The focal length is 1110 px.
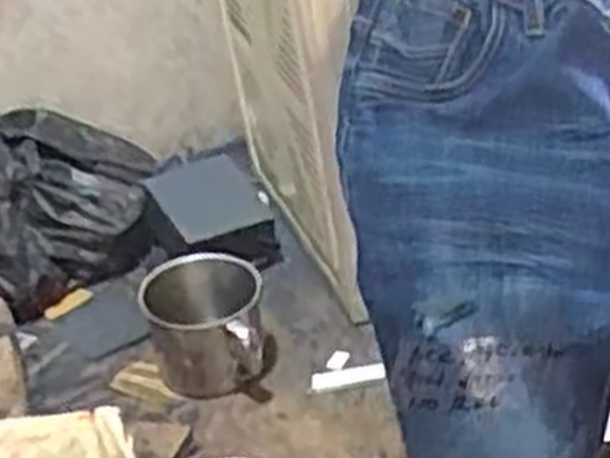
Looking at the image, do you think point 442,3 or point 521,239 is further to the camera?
point 442,3

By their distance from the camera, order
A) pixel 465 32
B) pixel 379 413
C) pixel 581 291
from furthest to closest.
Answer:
1. pixel 379 413
2. pixel 465 32
3. pixel 581 291

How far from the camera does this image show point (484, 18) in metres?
0.69

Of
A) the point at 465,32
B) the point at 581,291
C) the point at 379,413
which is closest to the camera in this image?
the point at 581,291

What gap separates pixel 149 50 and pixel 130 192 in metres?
0.24

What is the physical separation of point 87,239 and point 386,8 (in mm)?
362

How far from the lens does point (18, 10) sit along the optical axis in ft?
3.58

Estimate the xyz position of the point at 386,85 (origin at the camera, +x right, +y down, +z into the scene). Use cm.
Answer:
(5.2, -8.9, 70.1)

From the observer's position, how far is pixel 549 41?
26.69 inches

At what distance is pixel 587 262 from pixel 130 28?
661mm

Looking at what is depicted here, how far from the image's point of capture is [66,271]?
37.91 inches

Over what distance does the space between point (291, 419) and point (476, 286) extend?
0.23m

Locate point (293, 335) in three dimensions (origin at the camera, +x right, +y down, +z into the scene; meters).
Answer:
(-0.007, 0.084, 0.887)

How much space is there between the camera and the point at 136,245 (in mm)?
965

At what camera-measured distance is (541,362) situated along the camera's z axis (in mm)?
620

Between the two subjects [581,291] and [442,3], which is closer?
[581,291]

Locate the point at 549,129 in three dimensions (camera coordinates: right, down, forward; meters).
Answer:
(0.143, -0.059, 0.643)

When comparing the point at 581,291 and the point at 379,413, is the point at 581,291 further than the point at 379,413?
No

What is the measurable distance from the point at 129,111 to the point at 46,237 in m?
0.27

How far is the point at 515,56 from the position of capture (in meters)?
0.68

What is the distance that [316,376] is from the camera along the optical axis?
0.84 m

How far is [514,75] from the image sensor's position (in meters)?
0.67

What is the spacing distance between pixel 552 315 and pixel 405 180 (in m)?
0.12
